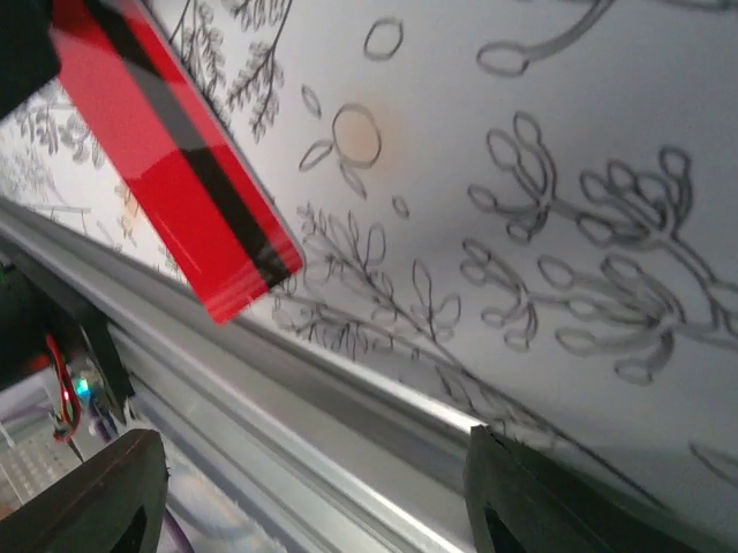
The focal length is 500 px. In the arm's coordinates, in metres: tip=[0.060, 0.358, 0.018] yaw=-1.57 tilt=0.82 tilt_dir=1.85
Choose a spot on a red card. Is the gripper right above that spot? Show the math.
Red card: at (160, 135)
Going straight down, the gripper lands at: (382, 405)
Gap right in the image ~ -0.059 m
Gap up in the image ~ 0.046 m
Image right, in the arm's axes = (cos(yaw), sin(yaw)) = (cos(-1.57), sin(-1.57)) = (0.001, -1.000)
Image up, in the arm's axes = (-sin(yaw), cos(yaw)) = (1.000, 0.001)
Move = gap right * image right + gap up * image up = -0.059 * (0.001, -1.000) + 0.046 * (1.000, 0.001) = (0.046, 0.059) m
Goal = tip + move = (0.060, 0.358) + (0.046, 0.059) = (0.106, 0.417) m
Distance to move = sqrt(0.046**2 + 0.059**2) = 0.075 m
Lined up (within 0.02 m)? 0.075 >= 0.02, so no
